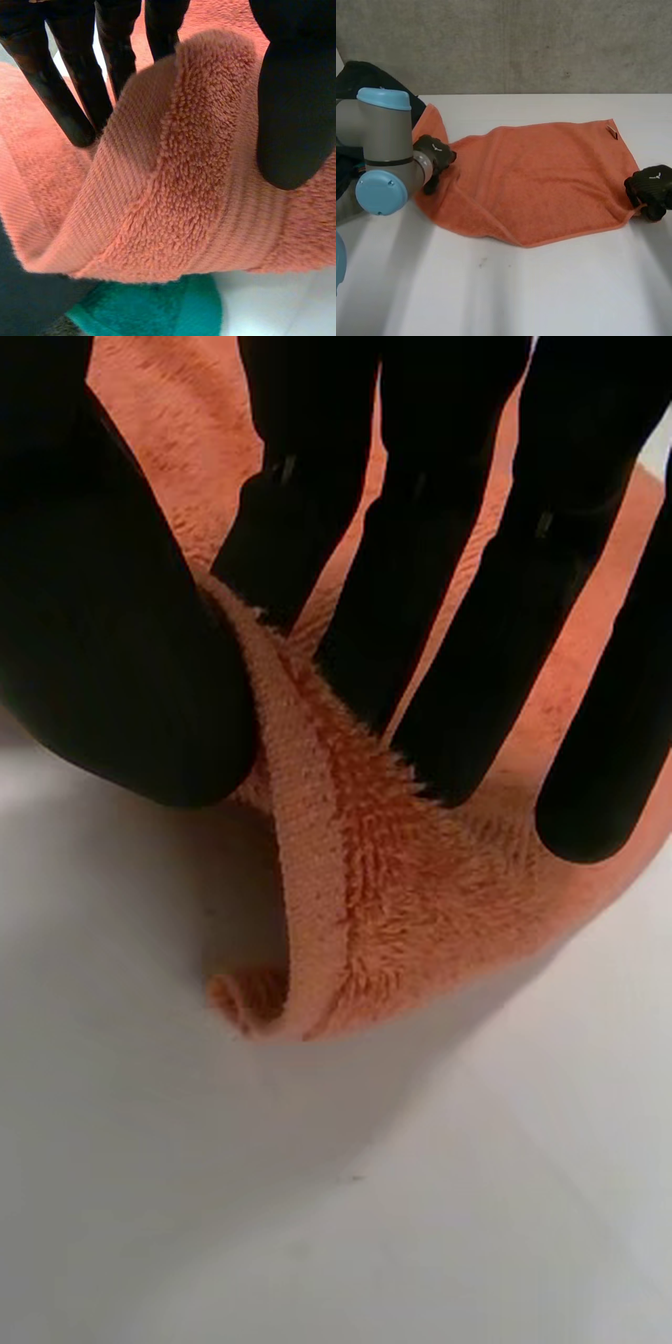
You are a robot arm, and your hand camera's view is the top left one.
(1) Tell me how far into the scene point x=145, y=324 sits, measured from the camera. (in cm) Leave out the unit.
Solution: 12.6
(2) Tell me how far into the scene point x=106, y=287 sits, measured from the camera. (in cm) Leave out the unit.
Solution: 13.8
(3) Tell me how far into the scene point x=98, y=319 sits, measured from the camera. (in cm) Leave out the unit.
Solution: 13.0
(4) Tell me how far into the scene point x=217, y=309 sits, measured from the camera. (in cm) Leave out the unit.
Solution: 13.2
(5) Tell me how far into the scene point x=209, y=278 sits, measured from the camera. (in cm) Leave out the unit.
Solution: 14.0
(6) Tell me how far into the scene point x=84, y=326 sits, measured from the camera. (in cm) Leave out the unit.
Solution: 12.9
